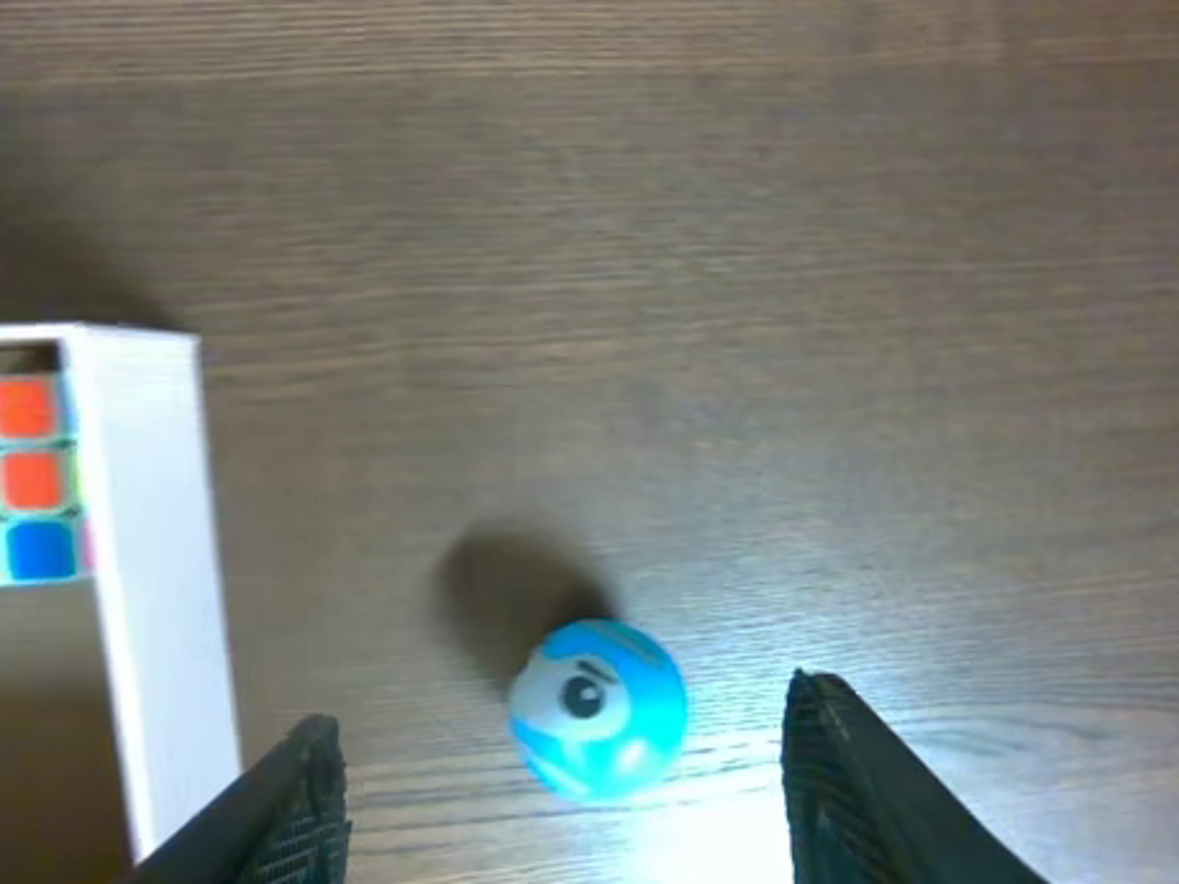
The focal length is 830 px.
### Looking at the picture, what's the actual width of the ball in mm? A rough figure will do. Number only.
55

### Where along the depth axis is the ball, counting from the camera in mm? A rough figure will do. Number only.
253

